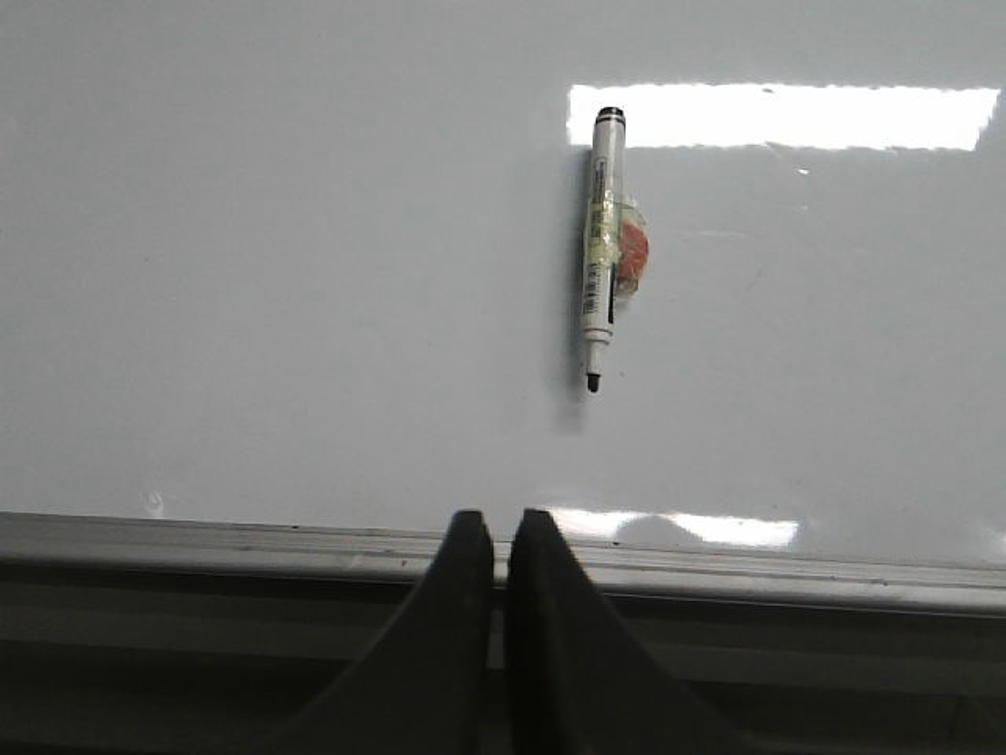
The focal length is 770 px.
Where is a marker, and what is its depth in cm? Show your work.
Position in the image: (602, 235)
Edges: (595, 392), (608, 108)
Size in the image = sqrt((608 - 595)^2 + (392 - 108)^2) = 284 px
Actual size ≈ 13.4 cm
Distance from the camera = focal length * actual size / size in the image = 770 * 13.4 / 284 = 36.3 cm
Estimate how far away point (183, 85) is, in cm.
38.4
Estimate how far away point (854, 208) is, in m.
0.375
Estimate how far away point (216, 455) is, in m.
0.335
